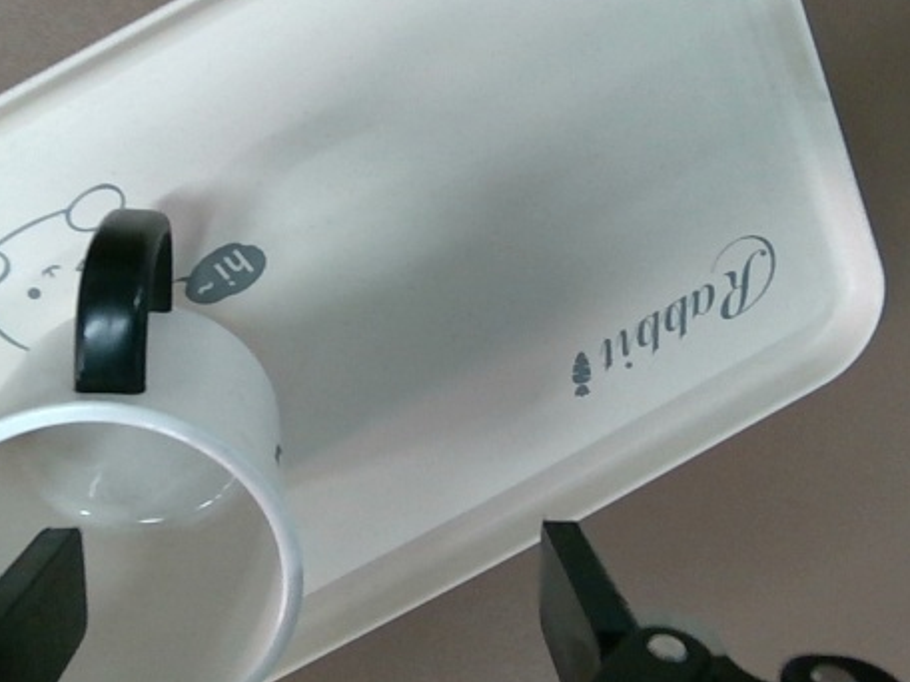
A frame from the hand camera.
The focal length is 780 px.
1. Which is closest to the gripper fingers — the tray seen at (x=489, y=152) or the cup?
cup
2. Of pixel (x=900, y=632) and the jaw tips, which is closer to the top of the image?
the jaw tips
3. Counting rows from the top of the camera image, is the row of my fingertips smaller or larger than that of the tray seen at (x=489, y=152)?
larger
